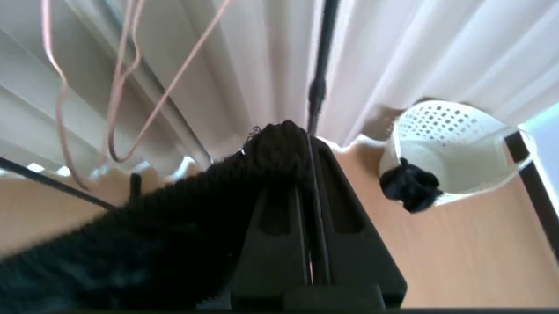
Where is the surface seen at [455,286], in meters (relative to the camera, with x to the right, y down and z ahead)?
(0.715, 0.526, 1.162)

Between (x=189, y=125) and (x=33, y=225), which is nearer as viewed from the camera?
(x=189, y=125)

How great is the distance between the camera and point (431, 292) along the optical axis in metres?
1.155

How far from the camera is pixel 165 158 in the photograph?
1.261 meters

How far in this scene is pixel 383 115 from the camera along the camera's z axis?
118.3 centimetres

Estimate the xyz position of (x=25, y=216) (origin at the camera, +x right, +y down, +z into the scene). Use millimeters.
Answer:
(-1199, 284, 1341)

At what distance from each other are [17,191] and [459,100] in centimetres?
204.0

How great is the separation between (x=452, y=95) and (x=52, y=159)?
1611 mm

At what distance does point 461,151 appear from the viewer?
48.74 inches

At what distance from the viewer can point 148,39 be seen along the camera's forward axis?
62.5 cm

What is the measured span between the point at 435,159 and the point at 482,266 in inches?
18.91

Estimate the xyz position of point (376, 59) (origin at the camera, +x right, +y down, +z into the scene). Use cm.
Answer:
(26.7, -27.0, 79.7)

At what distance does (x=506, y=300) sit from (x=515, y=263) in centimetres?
15.7

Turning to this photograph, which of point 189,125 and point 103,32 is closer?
point 103,32

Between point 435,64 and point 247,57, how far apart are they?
0.548 meters

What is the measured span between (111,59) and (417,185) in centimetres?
100.3

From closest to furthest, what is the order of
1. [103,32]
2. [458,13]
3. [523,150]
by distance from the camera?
[103,32], [458,13], [523,150]

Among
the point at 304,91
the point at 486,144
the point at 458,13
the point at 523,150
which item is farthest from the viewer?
the point at 523,150

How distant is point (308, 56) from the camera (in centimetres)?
73.0

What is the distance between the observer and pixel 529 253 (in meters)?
1.201

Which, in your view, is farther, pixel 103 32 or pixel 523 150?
pixel 523 150

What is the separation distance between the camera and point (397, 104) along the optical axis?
1087 mm

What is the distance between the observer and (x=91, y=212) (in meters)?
1.332
